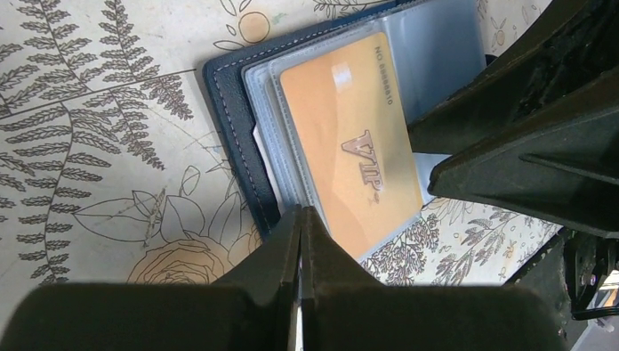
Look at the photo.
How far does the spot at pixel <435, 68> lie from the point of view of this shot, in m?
0.185 meters.
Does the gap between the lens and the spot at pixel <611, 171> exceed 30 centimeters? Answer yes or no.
No.
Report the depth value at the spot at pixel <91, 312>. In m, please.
0.032 meters.
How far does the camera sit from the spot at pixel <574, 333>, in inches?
14.0 inches.
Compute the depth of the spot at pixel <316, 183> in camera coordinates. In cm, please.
14.6 centimeters.
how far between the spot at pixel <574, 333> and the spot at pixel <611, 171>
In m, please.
0.288 meters.
